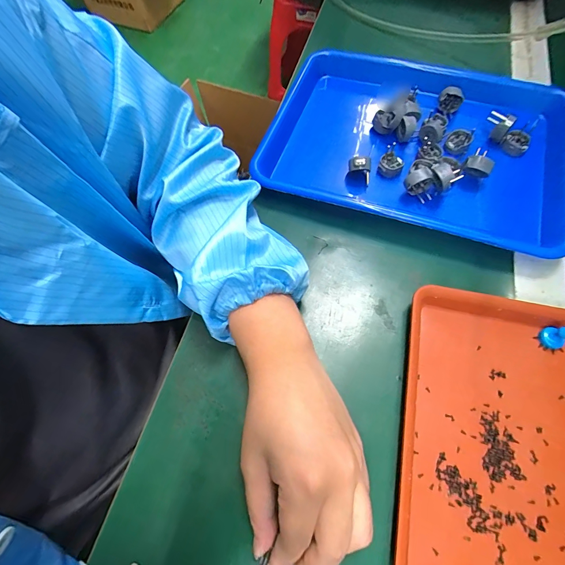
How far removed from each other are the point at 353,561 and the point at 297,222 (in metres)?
0.304

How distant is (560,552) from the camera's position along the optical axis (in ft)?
0.742

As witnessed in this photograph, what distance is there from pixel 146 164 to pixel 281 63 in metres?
1.441

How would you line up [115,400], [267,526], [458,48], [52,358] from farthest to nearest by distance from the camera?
[458,48] > [115,400] > [52,358] > [267,526]

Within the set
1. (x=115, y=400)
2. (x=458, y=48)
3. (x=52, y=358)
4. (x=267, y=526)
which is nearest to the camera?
(x=267, y=526)

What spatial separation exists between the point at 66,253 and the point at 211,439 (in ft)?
0.586

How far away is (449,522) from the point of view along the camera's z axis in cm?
23.6

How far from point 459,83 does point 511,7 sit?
0.307m

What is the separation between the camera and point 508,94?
0.406 meters

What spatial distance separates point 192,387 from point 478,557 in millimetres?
248

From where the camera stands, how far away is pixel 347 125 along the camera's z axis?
517mm

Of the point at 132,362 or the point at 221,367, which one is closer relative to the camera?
the point at 221,367

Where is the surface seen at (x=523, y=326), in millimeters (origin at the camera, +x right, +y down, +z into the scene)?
(218, 39, 292)

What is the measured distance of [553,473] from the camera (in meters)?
0.246

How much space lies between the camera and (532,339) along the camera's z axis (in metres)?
0.289

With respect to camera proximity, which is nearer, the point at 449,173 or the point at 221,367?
the point at 221,367

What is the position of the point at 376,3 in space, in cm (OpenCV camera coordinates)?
(17.4, -51.7, 59.7)

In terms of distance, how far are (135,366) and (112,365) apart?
2.7 cm

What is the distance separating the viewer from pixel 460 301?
0.967ft

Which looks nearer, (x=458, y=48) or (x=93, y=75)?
(x=93, y=75)

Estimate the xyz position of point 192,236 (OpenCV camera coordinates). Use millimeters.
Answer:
(-79, -40, 284)

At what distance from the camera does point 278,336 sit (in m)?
0.243

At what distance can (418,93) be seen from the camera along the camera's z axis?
0.428 metres
